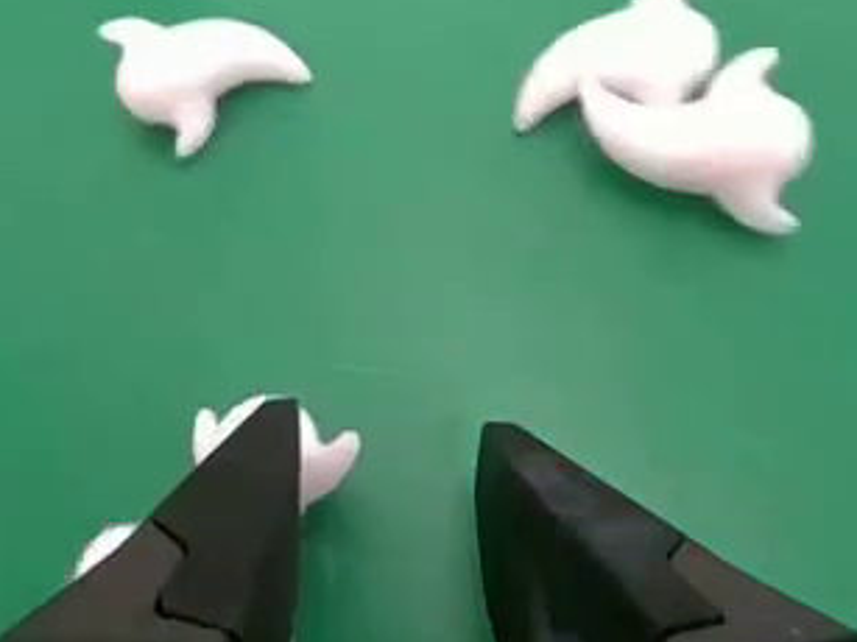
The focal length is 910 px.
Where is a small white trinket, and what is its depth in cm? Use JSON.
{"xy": [196, 57], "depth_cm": 15.0}
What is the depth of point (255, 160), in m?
0.148
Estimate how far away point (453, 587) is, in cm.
11.0
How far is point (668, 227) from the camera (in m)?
0.131
